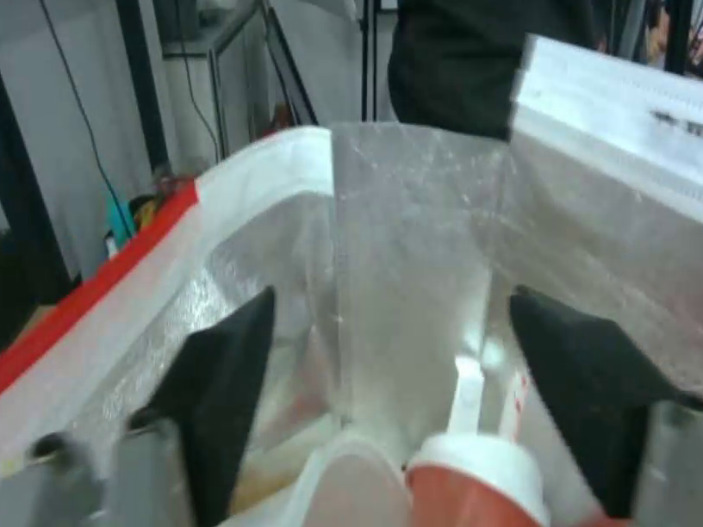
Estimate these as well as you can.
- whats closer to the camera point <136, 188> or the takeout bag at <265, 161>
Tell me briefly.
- The takeout bag at <265, 161> is closer to the camera.
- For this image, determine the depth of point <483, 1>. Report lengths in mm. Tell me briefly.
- I'd say 553 mm.
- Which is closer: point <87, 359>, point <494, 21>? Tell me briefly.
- Point <87, 359> is nearer the lens.
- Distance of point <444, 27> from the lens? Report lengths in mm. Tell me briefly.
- Depth: 592 mm.
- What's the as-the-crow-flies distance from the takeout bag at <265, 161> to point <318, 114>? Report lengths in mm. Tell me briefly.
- Approximately 2589 mm.
